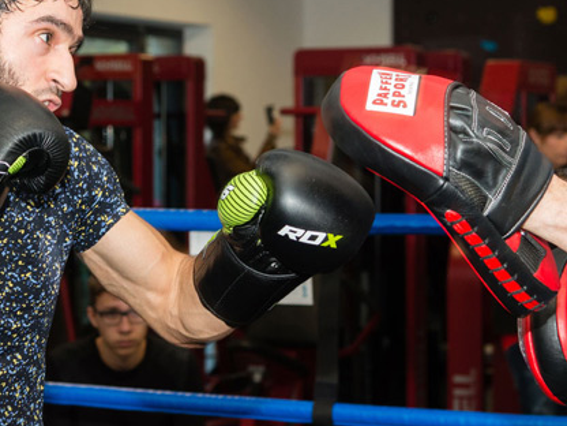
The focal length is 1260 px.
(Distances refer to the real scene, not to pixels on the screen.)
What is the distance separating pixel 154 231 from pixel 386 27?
7.67 metres

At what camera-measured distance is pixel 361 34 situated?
30.6 ft

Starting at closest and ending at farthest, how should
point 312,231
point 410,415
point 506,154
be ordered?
point 506,154 → point 312,231 → point 410,415

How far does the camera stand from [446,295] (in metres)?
4.81

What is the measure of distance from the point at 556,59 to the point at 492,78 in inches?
173

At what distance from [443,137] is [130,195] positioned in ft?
11.1

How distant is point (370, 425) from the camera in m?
2.18

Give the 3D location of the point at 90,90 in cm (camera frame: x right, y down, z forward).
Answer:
(-74, -47, 480)

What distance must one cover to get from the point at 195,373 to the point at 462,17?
6.26 metres

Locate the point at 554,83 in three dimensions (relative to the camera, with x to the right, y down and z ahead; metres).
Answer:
(1.09, -0.52, 5.15)

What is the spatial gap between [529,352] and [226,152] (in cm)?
425

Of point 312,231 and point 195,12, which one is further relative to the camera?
point 195,12

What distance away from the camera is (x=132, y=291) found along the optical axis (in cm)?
178

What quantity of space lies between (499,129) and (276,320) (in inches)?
120

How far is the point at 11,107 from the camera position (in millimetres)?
1372

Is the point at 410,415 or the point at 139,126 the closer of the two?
the point at 410,415

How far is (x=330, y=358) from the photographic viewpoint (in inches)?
91.1

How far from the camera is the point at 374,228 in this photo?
2.31 m

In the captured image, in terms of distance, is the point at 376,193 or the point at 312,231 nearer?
the point at 312,231

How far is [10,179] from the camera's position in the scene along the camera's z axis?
136 centimetres

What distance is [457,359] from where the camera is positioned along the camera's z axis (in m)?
4.42

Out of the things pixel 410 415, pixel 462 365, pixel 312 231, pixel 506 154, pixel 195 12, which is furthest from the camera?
pixel 195 12

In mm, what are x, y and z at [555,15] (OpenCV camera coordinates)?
(1887, -1369, 8821)
